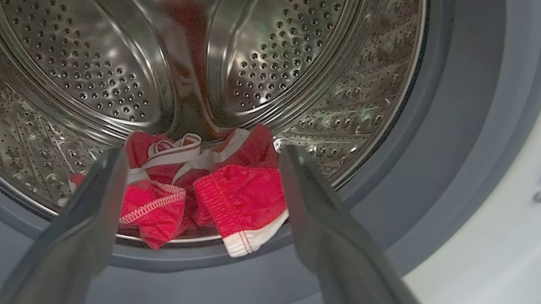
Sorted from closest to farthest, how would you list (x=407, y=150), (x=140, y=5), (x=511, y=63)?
(x=511, y=63) → (x=407, y=150) → (x=140, y=5)

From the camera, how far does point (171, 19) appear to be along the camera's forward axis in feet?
1.566

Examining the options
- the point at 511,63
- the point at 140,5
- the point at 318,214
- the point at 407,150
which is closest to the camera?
the point at 318,214

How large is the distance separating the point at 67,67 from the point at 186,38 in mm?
170

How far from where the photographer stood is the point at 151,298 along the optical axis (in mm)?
252

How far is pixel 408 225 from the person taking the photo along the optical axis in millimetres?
229

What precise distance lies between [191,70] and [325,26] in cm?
18.3

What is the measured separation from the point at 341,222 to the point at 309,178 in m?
0.016

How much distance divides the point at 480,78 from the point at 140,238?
9.27 inches

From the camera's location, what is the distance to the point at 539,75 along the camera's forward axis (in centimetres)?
18.6

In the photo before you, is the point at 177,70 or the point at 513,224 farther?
the point at 177,70

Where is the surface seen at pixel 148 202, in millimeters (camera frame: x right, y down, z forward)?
(-88, 38, 272)

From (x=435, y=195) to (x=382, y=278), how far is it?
0.164 meters

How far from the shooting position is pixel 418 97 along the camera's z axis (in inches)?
9.20

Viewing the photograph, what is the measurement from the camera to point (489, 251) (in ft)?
0.831

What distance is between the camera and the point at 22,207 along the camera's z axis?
0.250 m

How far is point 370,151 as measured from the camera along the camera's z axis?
271 millimetres

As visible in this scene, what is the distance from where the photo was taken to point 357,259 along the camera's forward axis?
0.240 ft

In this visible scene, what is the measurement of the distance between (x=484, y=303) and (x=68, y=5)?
19.94 inches

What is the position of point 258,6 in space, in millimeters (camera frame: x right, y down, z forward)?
(-14, -180, 477)

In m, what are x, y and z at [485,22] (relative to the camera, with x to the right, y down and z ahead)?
(0.092, -0.056, 0.177)

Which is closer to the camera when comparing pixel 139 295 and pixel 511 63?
pixel 511 63

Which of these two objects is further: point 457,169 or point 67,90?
point 67,90
